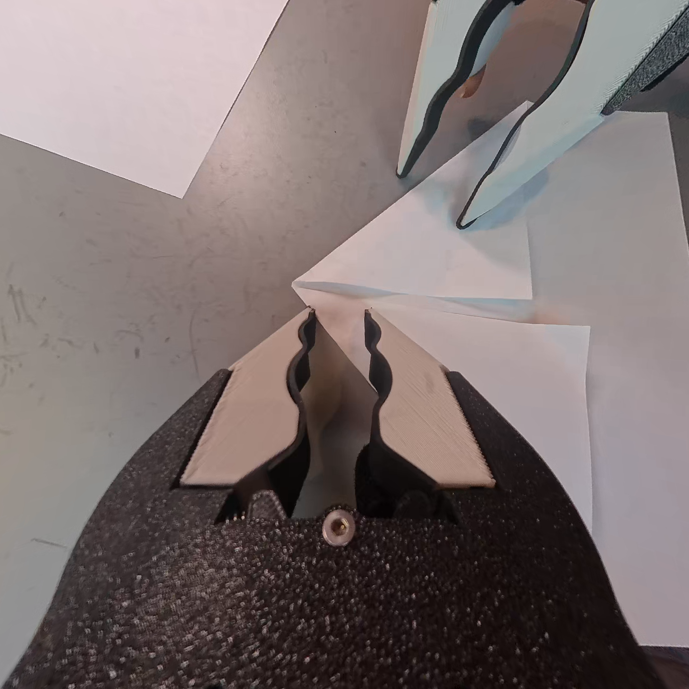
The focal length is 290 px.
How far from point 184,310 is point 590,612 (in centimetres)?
17.6

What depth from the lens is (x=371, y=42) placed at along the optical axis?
7.38 inches

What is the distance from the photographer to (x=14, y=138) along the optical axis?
17.2 centimetres

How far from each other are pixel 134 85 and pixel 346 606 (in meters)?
0.275

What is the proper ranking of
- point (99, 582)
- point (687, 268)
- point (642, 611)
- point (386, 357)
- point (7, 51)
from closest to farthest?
point (99, 582) < point (386, 357) < point (642, 611) < point (687, 268) < point (7, 51)

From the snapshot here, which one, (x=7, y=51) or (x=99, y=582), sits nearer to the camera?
(x=99, y=582)

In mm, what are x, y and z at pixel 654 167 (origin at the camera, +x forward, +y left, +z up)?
(172, -184, 105)

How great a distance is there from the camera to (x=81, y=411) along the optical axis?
14.5 centimetres

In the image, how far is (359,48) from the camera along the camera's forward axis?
0.186 m

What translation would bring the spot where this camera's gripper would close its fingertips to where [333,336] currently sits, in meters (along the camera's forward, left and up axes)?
(0.001, 0.006, -0.010)

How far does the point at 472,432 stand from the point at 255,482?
55 mm

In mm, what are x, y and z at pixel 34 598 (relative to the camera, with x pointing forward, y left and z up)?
(129, 138, -113)

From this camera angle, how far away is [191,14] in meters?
0.190

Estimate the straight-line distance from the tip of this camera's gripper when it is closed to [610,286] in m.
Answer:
0.147

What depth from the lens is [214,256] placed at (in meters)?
0.161

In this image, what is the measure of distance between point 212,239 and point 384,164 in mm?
109

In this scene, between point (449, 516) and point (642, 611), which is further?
point (642, 611)

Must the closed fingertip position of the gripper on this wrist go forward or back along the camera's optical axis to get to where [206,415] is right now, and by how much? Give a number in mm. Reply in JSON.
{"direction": "back", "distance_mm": 73}

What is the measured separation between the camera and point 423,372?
0.096 metres

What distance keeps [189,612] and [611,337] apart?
20.3cm

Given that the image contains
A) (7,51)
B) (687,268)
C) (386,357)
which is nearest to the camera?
(386,357)

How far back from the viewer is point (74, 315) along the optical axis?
153mm

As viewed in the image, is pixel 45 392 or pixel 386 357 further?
pixel 45 392

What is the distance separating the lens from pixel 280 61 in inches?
7.25

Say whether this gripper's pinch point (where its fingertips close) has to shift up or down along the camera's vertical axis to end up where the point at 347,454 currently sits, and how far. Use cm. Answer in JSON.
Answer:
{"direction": "down", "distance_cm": 6.8}

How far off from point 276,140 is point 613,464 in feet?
0.831

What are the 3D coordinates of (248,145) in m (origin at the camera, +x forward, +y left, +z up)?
(0.173, 0.058, 0.119)
